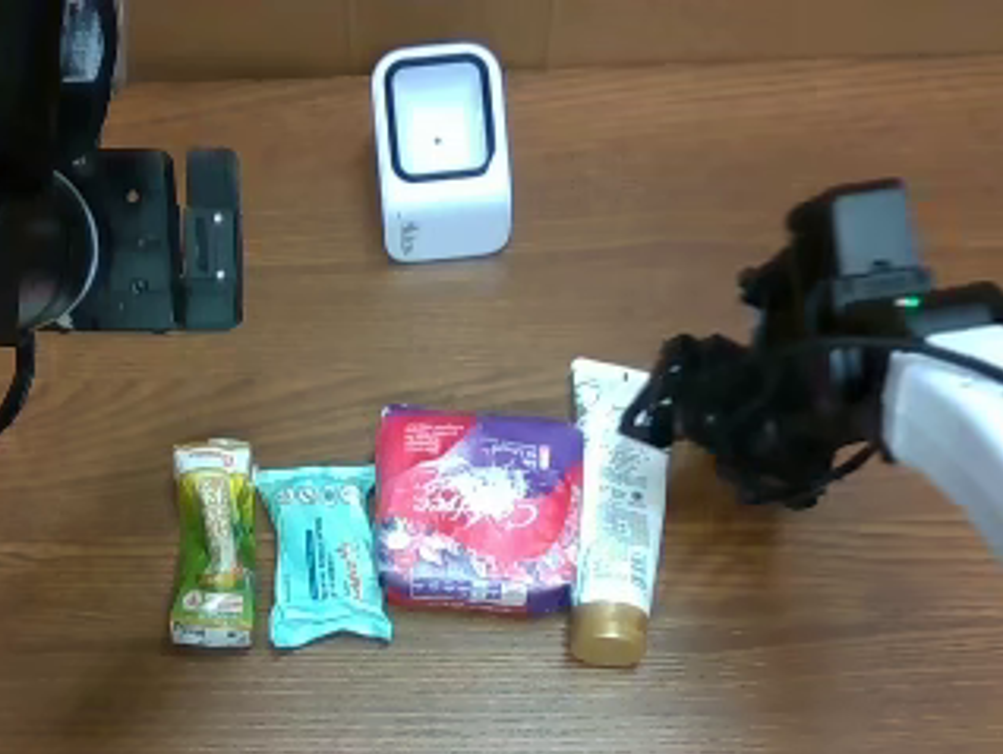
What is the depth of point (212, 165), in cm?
54.7
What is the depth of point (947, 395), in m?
0.604
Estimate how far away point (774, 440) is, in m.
0.795
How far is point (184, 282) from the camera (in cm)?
55.3
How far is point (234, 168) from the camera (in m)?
0.546
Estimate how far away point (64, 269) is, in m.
0.483
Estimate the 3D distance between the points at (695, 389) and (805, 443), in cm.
7.0
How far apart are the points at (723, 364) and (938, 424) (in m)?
0.220
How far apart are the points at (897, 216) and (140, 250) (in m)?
0.400
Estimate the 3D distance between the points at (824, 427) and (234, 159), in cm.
37.0
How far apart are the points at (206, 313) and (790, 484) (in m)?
0.420
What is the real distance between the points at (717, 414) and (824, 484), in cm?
8.2
